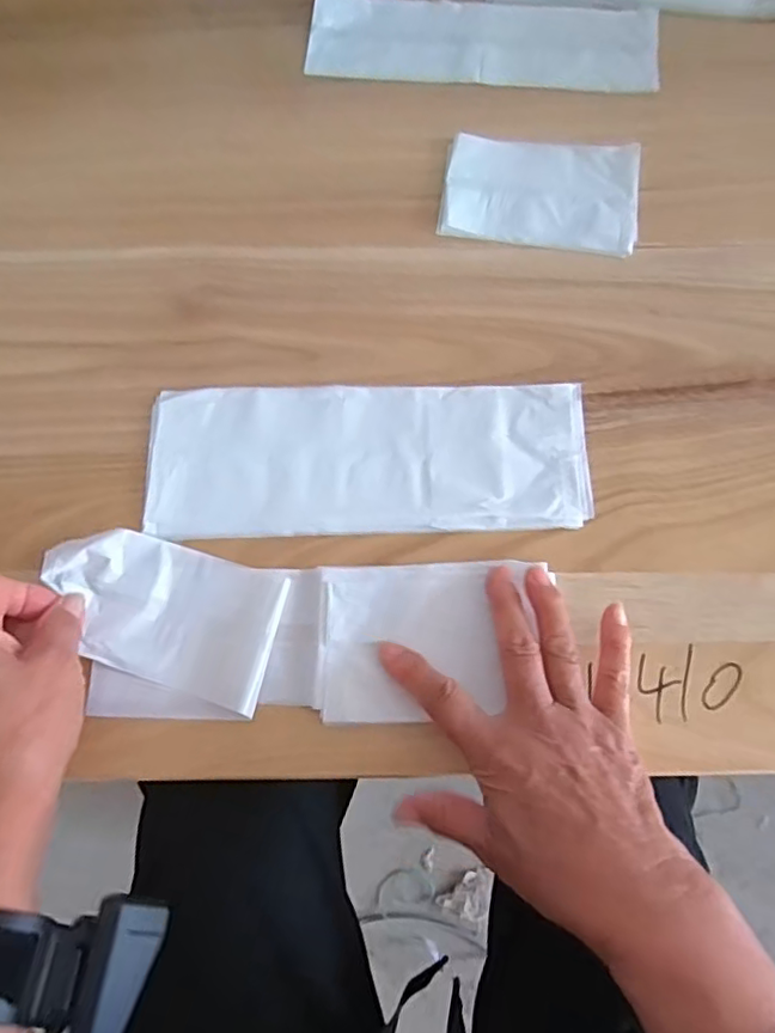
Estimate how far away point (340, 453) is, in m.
0.395
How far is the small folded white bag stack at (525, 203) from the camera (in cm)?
44.9
